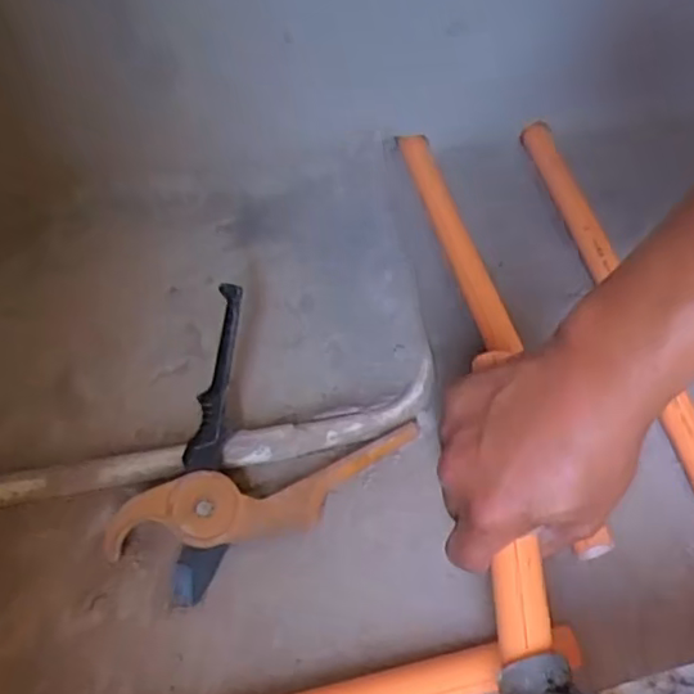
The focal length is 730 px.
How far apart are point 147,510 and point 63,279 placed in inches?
8.70

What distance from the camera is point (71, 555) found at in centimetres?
46.5

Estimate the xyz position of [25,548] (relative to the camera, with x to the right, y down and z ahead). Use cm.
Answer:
(-20.4, 12.7, 46.4)

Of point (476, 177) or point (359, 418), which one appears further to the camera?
point (476, 177)

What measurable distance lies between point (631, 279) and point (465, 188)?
36.9 cm

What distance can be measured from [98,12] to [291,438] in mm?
414

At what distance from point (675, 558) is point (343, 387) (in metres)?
0.26

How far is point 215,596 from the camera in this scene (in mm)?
460

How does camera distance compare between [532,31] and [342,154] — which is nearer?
[532,31]

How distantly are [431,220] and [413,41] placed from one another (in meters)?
0.15

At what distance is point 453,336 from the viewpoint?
579mm

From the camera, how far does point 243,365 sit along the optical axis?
570mm

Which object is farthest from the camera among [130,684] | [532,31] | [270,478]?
[532,31]

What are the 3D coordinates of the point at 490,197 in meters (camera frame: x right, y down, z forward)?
(0.132, -0.138, 0.677)

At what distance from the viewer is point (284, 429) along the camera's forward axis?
505 millimetres

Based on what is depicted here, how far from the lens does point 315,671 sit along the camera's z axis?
44.0 centimetres

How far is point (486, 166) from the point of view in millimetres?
715

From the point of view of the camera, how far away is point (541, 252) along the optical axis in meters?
0.64

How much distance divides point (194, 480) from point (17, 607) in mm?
127

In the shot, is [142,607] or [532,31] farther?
[532,31]

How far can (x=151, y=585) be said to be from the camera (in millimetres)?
461

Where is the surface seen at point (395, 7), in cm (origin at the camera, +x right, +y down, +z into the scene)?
(3.8, -26.9, 57.9)

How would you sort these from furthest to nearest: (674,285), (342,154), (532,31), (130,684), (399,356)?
(342,154)
(532,31)
(399,356)
(130,684)
(674,285)
